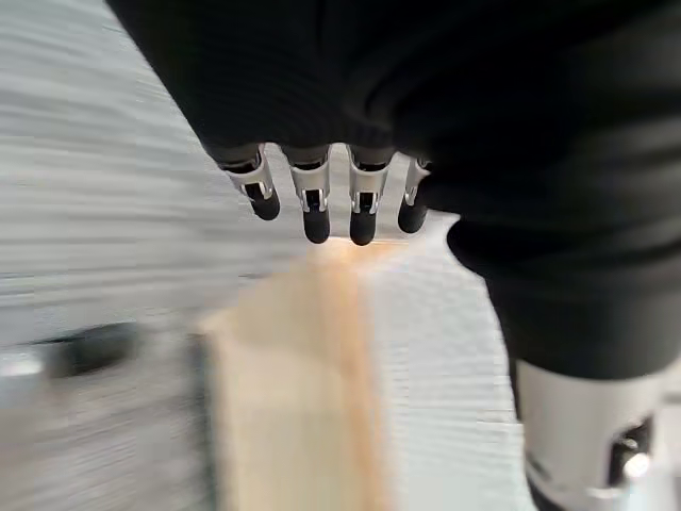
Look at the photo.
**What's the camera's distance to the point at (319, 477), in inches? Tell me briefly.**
The point at (319, 477) sits 12.9 inches from the camera.

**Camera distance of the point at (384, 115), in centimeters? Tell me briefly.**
Along the camera's viewing axis, the point at (384, 115) is 6.2 centimeters out.

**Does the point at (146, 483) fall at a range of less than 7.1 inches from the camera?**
no

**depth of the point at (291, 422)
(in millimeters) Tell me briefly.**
From the lens, the point at (291, 422) is about 358 millimeters away.

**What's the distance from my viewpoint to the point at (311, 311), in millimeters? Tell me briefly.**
In camera coordinates, the point at (311, 311) has a depth of 321 millimeters.

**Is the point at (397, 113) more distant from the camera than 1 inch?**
yes

